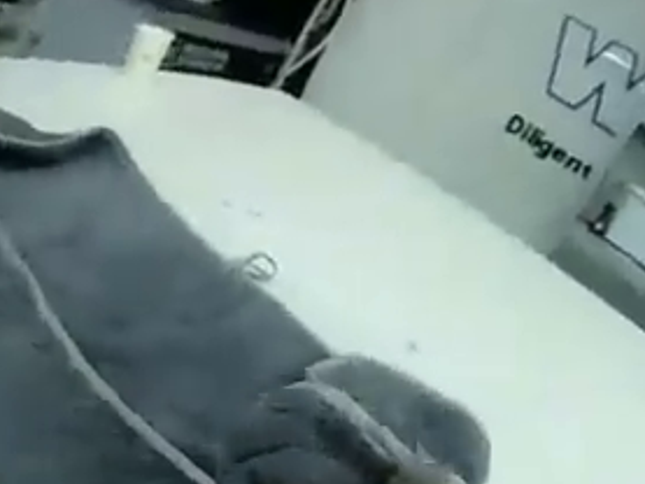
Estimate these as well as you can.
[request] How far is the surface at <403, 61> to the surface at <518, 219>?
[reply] 108.0 cm
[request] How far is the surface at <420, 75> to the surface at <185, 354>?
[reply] 258.5 cm
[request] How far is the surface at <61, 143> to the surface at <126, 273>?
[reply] 17.3 cm
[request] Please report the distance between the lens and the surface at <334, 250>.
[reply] 49.0 cm
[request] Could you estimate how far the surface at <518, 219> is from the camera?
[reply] 244.9 cm
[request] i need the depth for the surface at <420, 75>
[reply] 258.1 cm
